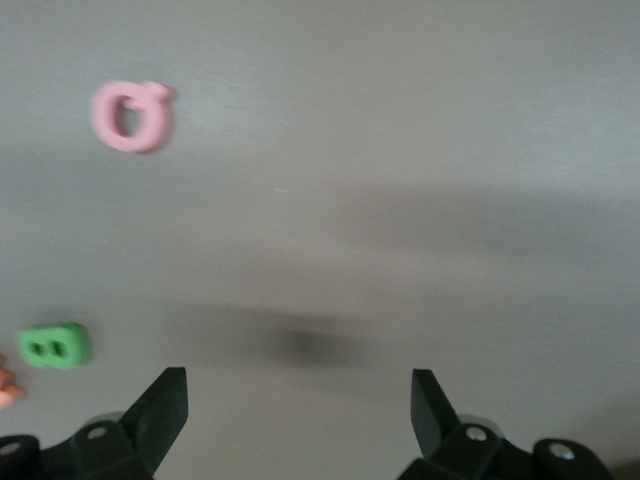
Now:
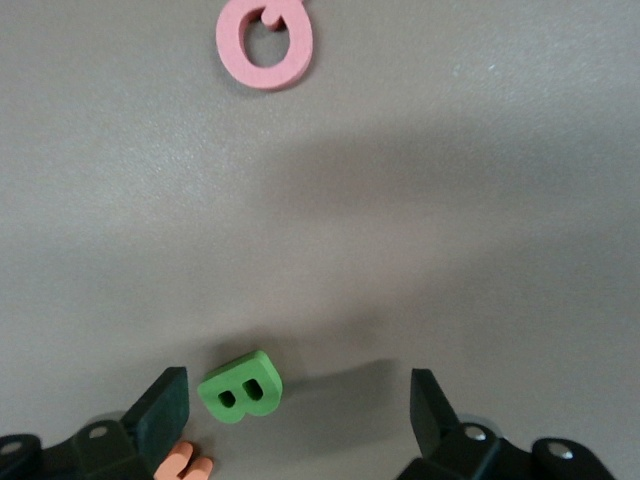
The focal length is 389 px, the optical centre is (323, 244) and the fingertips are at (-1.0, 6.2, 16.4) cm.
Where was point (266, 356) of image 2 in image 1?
[79, 329]
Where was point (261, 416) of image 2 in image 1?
[64, 370]
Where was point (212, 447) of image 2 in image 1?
[22, 380]
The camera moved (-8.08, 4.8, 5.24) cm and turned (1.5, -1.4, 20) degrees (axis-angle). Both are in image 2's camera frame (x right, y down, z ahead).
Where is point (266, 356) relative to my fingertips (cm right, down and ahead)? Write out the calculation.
Same point in image 1: (79, 329)
Lens distortion: small
With the camera's turn undone = (79, 329) rotated by (-1.5, 1.4, -20) degrees = (135, 415)
Shift in x = 135 - 266 = -131 px
Pixels from centre = 135 - 323 = -188 px
Depth = (focal length * move right - pixels from centre * move ahead) / shift = (389 * (-8.08) - (-188) * 5.24) / (-131) = (-3143.12 - (-985.12)) / (-131) = -2158 / (-131) = 16.5 cm
Right of the camera = (x - centre x) * depth / focal length = (266 - 323) * 16.5 / 389 = -2.4 cm
Down from the camera = (y - centre y) * depth / focal length = (356 - 244) * 16.5 / 389 = 4.8 cm
From the fingertips = (right, down, depth) - fingertips = (-2.4, 4.8, 16.5) - (-1.0, 6.2, 16.4) = (-1.4, -1.4, 0.1) cm
If I closed now, would that point be between the fingertips? maybe
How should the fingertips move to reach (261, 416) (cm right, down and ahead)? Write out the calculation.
Same point in image 1: (64, 370)
Lens distortion: small
With the camera's turn undone = (64, 370) rotated by (-1.5, 1.4, -20) degrees = (134, 459)
Shift in x = 134 - 261 = -127 px
Pixels from centre = 134 - 323 = -189 px
Depth = (focal length * move right - pixels from centre * move ahead) / shift = (389 * (-8.08) - (-189) * 5.24) / (-127) = (-3143.12 - (-990.36)) / (-127) = -2152.76 / (-127) = 17.0 cm
Right of the camera = (x - centre x) * depth / focal length = (261 - 323) * 17.0 / 389 = -2.7 cm
Down from the camera = (y - centre y) * depth / focal length = (416 - 244) * 17.0 / 389 = 7.5 cm
From the fingertips = (right, down, depth) - fingertips = (-2.7, 7.5, 17.0) - (-1.0, 6.2, 16.4) = (-1.7, 1.3, 0.6) cm
If I closed now, would that point be between the fingertips? maybe
